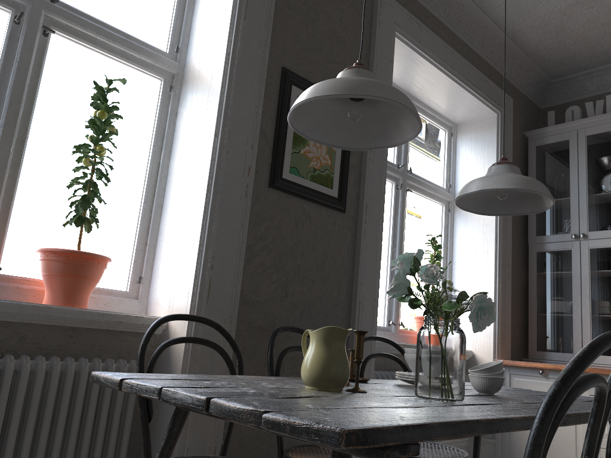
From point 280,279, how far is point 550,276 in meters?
2.55

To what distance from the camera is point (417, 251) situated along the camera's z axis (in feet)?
5.04

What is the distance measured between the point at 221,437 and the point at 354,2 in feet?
7.91

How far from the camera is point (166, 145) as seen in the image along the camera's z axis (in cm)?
251

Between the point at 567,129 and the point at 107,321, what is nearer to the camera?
the point at 107,321

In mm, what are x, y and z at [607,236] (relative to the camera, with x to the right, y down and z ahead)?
(2041, 54, 3860)

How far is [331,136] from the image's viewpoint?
1.65 meters

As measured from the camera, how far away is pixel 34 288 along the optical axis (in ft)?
6.72

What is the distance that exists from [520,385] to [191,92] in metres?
2.85

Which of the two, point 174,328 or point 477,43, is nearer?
point 174,328

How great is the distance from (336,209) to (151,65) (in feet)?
3.74

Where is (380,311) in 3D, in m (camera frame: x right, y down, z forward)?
(0.91, 1.43, 9.16)

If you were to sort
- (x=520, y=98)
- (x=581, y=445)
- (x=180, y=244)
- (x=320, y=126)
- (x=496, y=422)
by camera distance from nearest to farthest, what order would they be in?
(x=496, y=422), (x=320, y=126), (x=180, y=244), (x=581, y=445), (x=520, y=98)

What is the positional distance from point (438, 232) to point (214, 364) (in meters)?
8.99

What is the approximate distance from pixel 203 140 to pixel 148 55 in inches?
21.3

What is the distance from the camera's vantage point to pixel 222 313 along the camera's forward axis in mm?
2179

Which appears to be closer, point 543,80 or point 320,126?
point 320,126

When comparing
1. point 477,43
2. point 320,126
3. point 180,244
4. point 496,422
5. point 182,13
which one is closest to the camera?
point 496,422

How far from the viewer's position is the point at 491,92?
4134mm

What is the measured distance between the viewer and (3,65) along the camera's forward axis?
6.78 ft

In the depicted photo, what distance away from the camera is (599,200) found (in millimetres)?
3963

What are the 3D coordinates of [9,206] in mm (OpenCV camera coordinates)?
(-1227, -89, 2036)

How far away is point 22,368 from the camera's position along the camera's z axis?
1.77m
